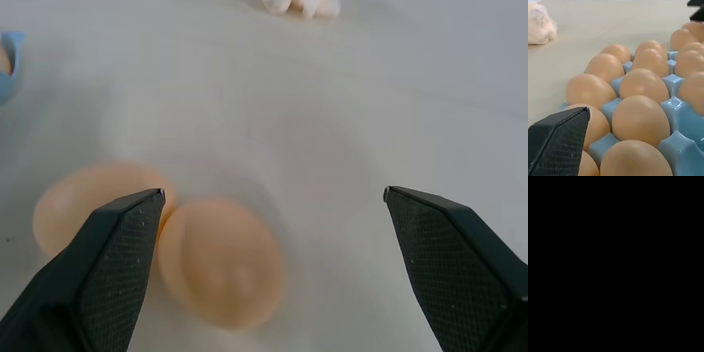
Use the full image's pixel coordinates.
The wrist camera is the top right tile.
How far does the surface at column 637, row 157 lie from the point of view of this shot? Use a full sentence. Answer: The surface at column 637, row 157 lies at roughly 0.132 m from the camera.
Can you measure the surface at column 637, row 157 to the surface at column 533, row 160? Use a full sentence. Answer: The distance separating the surface at column 637, row 157 and the surface at column 533, row 160 is roughly 0.073 m.
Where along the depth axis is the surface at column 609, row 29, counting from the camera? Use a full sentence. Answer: The image puts the surface at column 609, row 29 at a depth of 0.543 m.
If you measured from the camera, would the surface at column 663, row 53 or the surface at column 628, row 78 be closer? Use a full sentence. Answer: In the comparison between the surface at column 663, row 53 and the surface at column 628, row 78, the closer to the camera is the surface at column 628, row 78.
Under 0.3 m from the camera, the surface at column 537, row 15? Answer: No.
